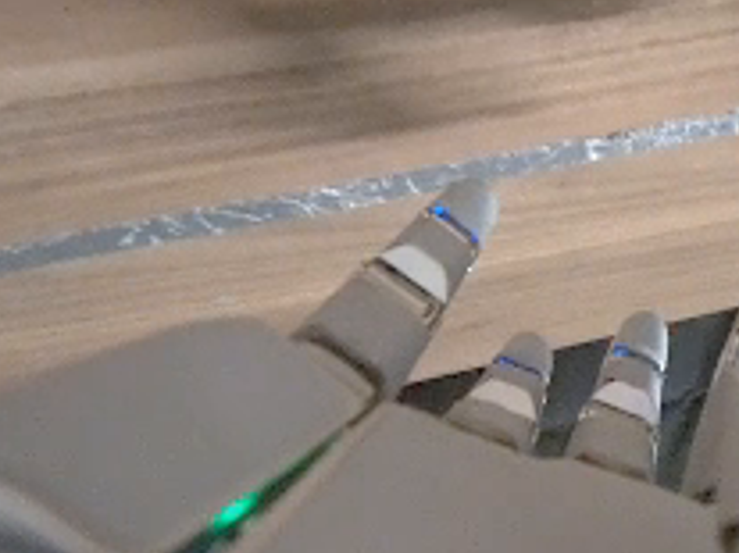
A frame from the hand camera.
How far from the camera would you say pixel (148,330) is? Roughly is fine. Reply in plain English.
From the lens, pixel (148,330) is about 377 mm away.
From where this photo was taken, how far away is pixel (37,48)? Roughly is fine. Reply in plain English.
As far as I can tell, pixel (37,48) is 216 mm from the camera.
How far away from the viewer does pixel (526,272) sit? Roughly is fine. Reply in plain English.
Along the camera's viewing axis, pixel (526,272) is 386 mm out.
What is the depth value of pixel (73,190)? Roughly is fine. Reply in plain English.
The camera sees pixel (73,190) at a depth of 272 mm.
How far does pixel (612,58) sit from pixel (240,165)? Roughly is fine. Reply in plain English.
Pixel (240,165) and pixel (612,58) sit about 116 mm from each other.
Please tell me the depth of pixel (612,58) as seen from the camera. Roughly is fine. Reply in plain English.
Pixel (612,58) sits 233 mm from the camera.
